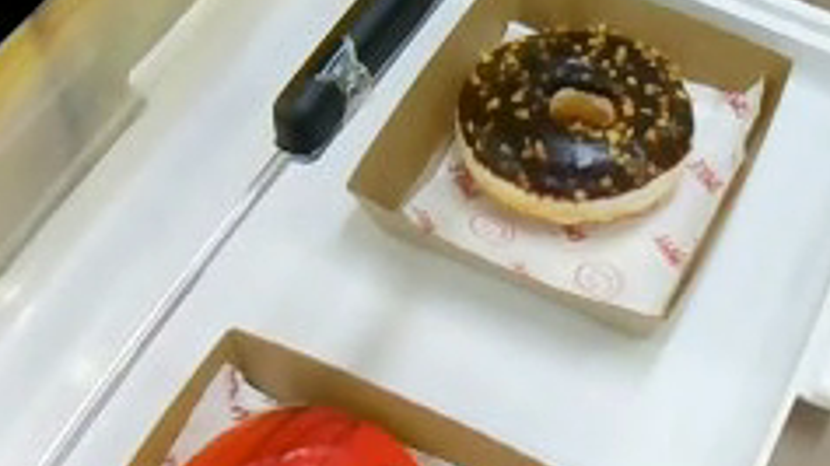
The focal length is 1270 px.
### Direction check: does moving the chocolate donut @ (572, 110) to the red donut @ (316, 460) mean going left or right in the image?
left

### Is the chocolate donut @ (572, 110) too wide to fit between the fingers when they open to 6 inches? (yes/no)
no

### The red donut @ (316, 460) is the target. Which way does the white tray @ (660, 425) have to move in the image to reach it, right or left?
left

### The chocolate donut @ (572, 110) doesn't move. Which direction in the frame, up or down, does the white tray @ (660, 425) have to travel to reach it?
up

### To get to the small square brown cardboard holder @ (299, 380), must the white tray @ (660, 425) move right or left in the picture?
left

